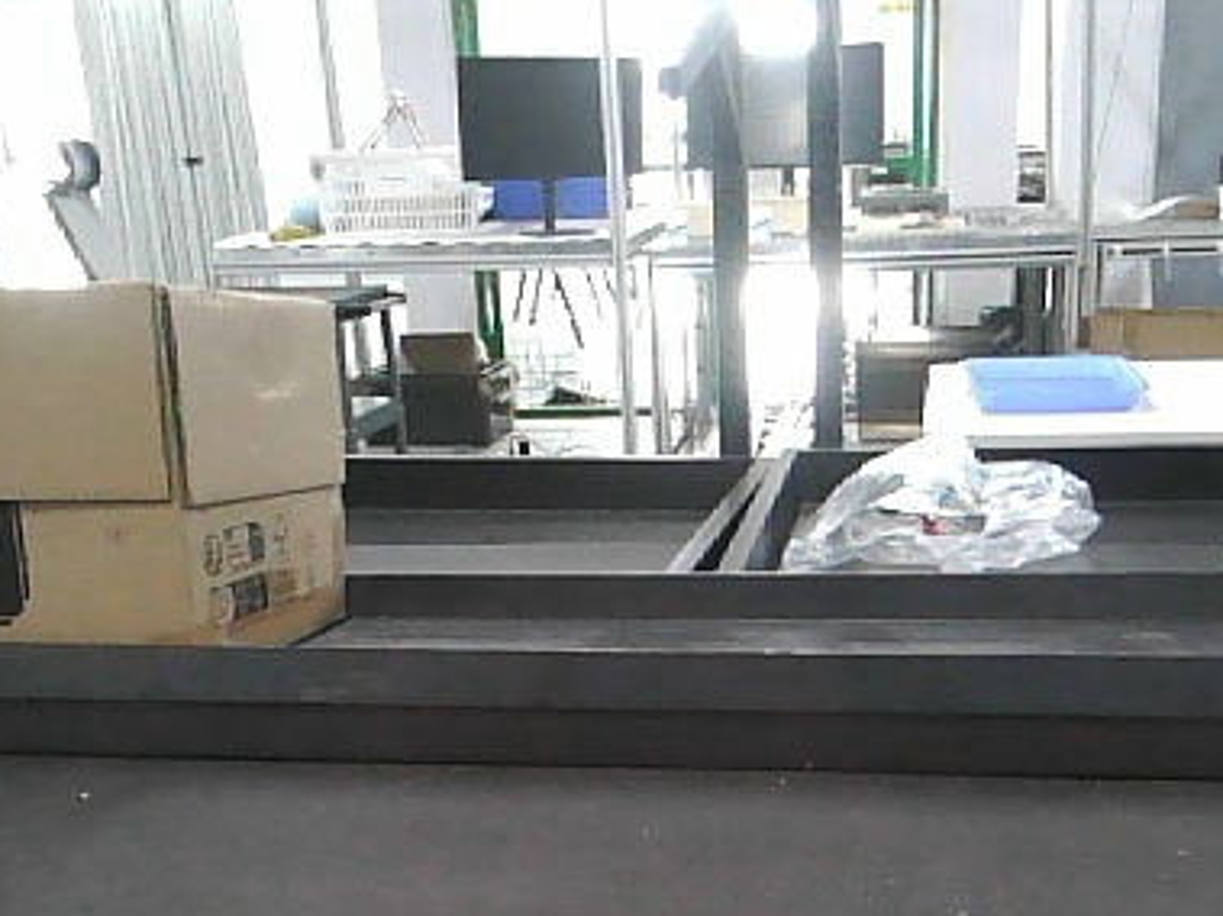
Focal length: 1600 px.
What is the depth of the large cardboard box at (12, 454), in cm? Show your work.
Actual span ≈ 22.6 cm
Endpoints: (12, 291), (12, 637)
Apparent span = 637 - 291 = 346 px
Depth = focal length · actual span / apparent span = 1600 · 22.6 / 346 = 104.5 cm
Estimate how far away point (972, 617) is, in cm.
115.7
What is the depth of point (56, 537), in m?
1.04
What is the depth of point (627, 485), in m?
1.81
